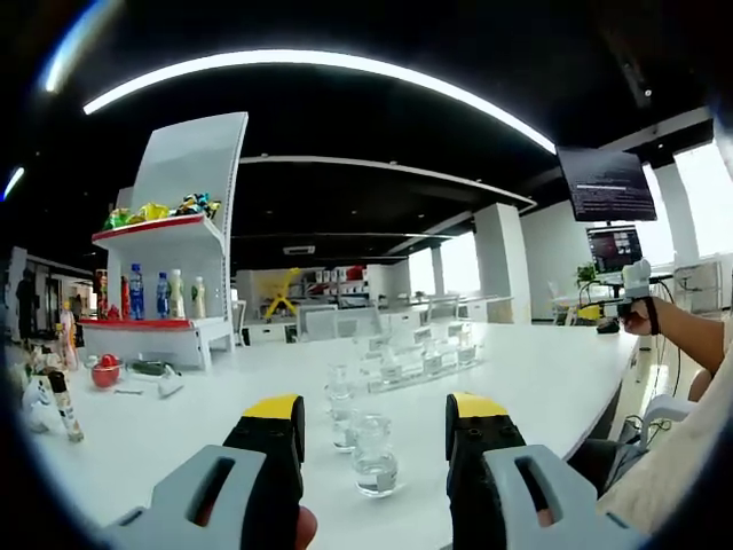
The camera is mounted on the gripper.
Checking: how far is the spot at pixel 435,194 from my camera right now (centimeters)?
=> ~413 centimeters
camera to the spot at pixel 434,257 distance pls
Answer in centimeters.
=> ~628 centimeters
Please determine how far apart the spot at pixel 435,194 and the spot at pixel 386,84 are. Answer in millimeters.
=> ~2538 millimeters
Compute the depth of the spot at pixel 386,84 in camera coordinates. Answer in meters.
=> ~1.83 meters
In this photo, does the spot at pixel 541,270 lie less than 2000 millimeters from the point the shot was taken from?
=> no
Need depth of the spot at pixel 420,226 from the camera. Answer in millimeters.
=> ~5656 millimeters
